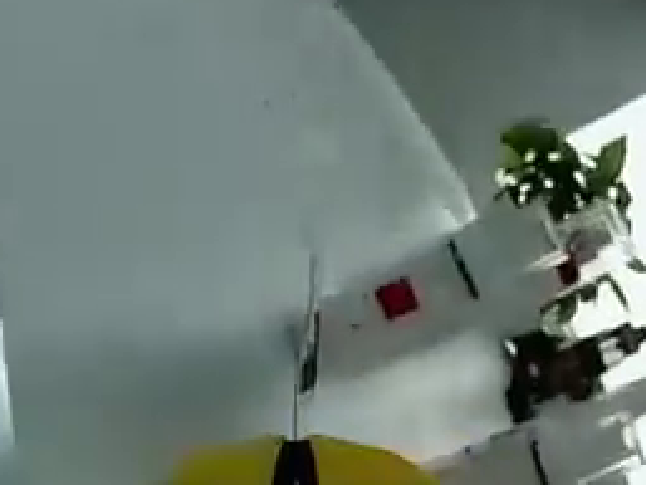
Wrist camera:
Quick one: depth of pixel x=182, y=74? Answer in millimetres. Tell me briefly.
Relative to the camera, pixel x=182, y=74 sits at a depth of 248mm.
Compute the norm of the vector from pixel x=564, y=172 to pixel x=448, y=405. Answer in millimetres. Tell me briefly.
Pixel x=564, y=172 and pixel x=448, y=405 sit about 604mm from each other.
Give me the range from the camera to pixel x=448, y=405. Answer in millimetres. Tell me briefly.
The camera sees pixel x=448, y=405 at a depth of 423mm.
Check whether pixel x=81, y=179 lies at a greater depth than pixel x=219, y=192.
No
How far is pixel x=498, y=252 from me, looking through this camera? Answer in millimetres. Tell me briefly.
The estimated depth of pixel x=498, y=252 from the camera is 205mm.
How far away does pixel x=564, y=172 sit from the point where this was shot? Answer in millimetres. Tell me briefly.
The estimated depth of pixel x=564, y=172 from the camera is 866mm.
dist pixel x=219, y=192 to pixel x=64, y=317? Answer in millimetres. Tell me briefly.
A string stretched from pixel x=219, y=192 to pixel x=64, y=317 would measure 117mm.
